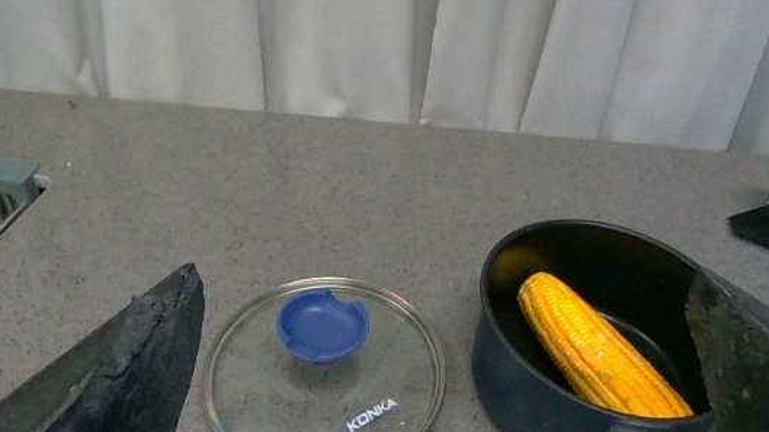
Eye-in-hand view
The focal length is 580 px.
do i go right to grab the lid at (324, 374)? no
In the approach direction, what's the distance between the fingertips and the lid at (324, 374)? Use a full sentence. Looking down the gripper's axis, the fingertips are behind the lid at (324, 374) by 0.206 metres.
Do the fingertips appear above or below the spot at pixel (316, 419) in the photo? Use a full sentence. In the photo, the fingertips are above the spot at pixel (316, 419).
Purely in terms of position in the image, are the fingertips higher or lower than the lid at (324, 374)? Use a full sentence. In the image, the fingertips appear higher than the lid at (324, 374).
